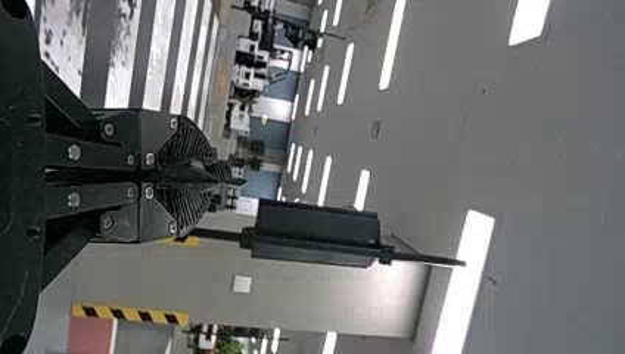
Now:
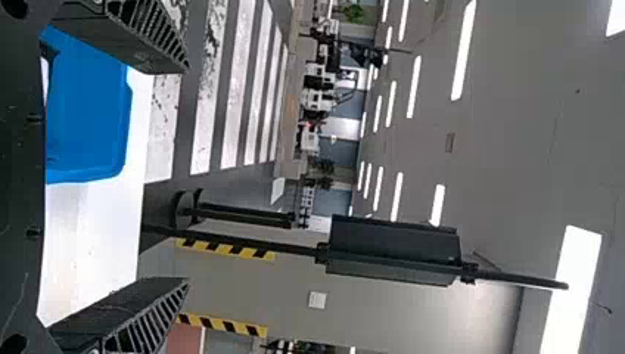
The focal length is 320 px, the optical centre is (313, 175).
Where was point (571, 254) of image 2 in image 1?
[470, 235]
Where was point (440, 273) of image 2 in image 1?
[360, 255]
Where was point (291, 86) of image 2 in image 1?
[221, 60]
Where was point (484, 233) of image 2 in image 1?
[401, 216]
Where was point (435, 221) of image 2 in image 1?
[359, 206]
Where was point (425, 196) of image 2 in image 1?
[351, 180]
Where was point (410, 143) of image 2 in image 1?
[339, 129]
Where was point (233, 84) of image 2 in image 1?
[154, 52]
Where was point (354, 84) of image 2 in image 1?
[287, 65]
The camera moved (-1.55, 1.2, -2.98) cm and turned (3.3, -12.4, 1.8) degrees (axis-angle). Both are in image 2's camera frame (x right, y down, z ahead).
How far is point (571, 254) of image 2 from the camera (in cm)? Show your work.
In image 1: (470, 235)
Lens distortion: small
Without the rotation = (470, 235) rotated by (-3.3, 12.4, -1.8) degrees = (573, 258)
Parallax in y = 258 − 254 = 4 px, too small to triangulate
Estimated depth ≈ 192.0 cm
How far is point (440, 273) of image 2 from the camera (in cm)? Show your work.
In image 1: (360, 255)
Lens distortion: small
Without the rotation = (360, 255) rotated by (-3.3, 12.4, -1.8) degrees = (439, 278)
Parallax in y = 278 − 273 = 5 px, too small to triangulate
Estimated depth ≈ 161.6 cm
